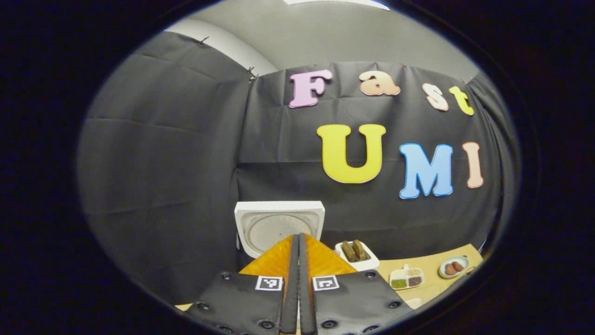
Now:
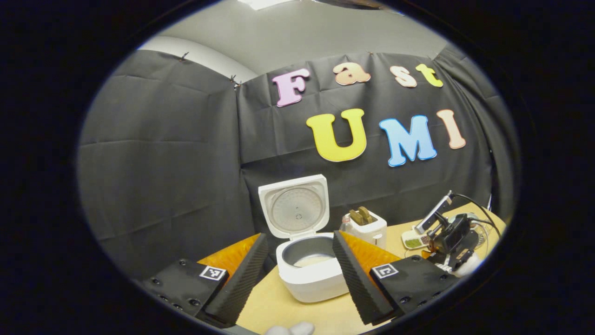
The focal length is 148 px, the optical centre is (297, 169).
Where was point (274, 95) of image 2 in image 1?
[288, 94]
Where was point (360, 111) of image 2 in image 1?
[382, 129]
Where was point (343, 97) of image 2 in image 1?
[365, 108]
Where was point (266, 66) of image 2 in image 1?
[289, 62]
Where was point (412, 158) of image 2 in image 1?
[426, 192]
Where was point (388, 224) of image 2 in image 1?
[381, 263]
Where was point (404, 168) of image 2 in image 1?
[415, 202]
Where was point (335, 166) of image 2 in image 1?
[340, 187]
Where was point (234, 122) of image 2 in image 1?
[241, 116]
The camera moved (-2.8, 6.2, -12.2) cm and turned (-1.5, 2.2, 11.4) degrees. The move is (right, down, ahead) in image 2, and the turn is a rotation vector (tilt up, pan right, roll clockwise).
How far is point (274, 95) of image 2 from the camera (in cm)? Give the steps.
In image 1: (288, 94)
Lens distortion: too large to triangulate
Depth by eye ≈ 100.3 cm
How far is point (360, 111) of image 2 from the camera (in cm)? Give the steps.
In image 1: (382, 129)
Lens distortion: too large to triangulate
Depth by eye ≈ 78.5 cm
